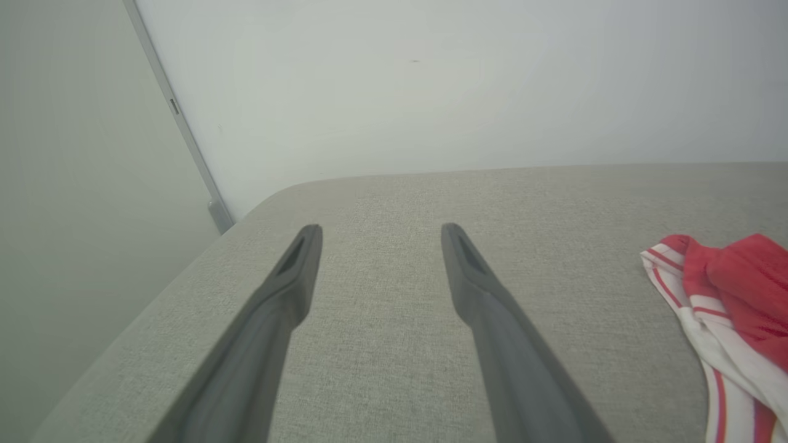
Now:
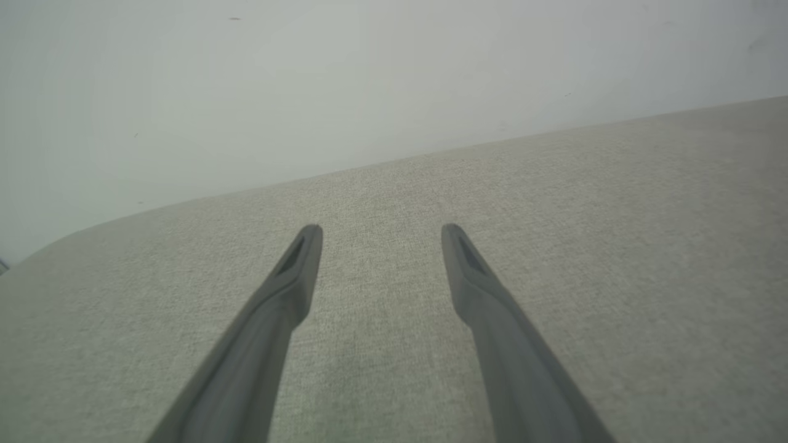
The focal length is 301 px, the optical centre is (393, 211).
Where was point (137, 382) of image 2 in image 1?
[396, 242]
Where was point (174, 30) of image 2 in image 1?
[377, 64]
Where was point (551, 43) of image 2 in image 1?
[658, 89]
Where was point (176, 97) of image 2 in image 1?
[366, 106]
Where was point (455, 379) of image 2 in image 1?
[546, 258]
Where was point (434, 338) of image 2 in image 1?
[538, 245]
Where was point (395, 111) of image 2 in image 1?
[516, 130]
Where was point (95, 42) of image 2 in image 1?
[327, 67]
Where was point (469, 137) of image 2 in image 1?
[573, 157]
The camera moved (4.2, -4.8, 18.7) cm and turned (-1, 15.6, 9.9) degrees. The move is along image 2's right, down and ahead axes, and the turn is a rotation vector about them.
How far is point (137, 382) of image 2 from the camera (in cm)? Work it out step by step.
In image 1: (396, 242)
Lens distortion: too large to triangulate
Depth by eye: about 13.8 cm
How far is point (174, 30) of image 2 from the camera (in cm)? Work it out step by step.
In image 1: (377, 64)
Lens distortion: too large to triangulate
Depth by eye: about 38.1 cm
